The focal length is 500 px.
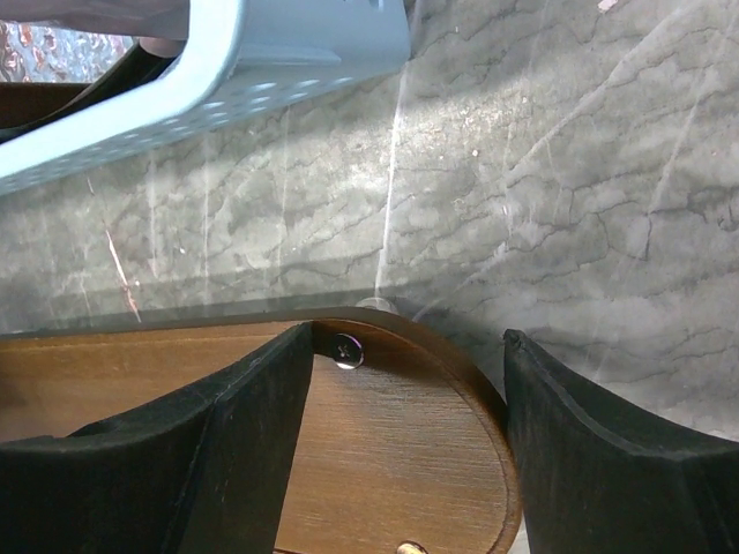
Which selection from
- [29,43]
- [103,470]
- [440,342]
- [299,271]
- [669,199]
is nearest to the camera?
[103,470]

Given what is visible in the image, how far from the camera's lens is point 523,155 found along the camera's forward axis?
5.23 inches

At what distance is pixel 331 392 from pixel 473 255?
6.1cm

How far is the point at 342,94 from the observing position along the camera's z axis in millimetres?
154

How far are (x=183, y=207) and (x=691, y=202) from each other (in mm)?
176

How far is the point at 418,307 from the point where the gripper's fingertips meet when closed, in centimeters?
1.9

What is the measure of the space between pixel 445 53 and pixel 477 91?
0.014 m

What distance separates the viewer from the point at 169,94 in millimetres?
75

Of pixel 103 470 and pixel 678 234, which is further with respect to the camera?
pixel 678 234

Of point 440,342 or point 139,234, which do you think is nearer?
point 440,342

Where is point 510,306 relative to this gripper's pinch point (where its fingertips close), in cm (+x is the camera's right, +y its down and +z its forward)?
(3.2, -0.9, 0.0)

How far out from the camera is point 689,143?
0.112 m

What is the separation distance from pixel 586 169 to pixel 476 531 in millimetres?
111

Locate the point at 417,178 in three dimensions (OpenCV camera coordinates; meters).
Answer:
(0.015, -0.030, 0.151)

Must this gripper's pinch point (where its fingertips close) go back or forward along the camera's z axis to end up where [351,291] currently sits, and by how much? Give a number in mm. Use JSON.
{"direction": "forward", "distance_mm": 28}

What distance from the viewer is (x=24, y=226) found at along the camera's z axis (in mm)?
262

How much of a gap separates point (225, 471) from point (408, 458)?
0.077 m

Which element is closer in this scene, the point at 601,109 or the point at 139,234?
the point at 601,109

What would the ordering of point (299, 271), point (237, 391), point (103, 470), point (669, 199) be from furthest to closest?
point (299, 271) → point (669, 199) → point (237, 391) → point (103, 470)

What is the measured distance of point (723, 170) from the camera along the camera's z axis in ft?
0.362

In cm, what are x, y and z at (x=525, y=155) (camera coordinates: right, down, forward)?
(4.3, -3.3, 13.2)

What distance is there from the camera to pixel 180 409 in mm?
88

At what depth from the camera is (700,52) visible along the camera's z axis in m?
0.106

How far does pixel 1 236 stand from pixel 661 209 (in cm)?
30.3

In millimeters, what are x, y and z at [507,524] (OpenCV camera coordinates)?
(40, 72, 142)

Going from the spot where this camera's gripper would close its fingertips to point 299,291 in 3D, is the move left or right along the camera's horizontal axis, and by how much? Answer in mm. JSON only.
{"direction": "left", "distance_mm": 36}

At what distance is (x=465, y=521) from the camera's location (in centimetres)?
14.9
